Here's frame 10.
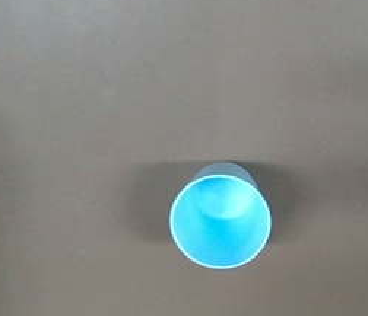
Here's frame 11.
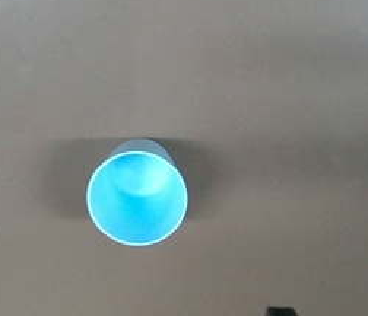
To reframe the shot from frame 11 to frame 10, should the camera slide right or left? left
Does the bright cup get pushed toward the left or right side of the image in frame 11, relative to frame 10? left
